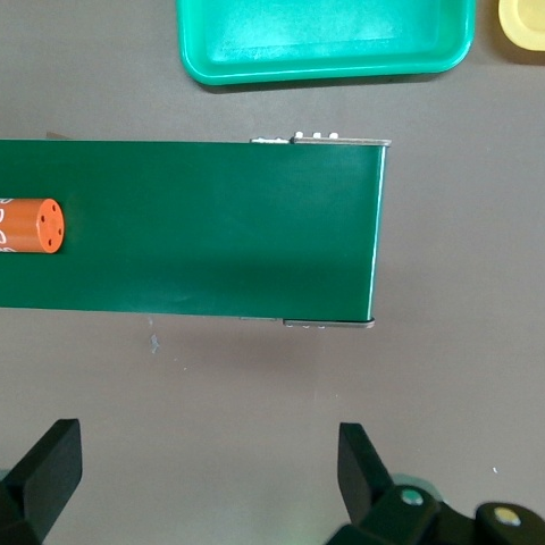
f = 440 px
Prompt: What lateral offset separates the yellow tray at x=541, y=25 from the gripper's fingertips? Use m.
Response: Right by 0.276 metres

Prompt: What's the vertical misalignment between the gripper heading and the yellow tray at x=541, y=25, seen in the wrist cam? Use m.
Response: Up by 0.251 metres

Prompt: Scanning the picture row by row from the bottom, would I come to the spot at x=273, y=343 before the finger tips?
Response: No

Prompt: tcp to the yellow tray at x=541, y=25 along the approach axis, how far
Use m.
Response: 0.248 metres

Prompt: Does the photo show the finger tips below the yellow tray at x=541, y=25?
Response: Yes

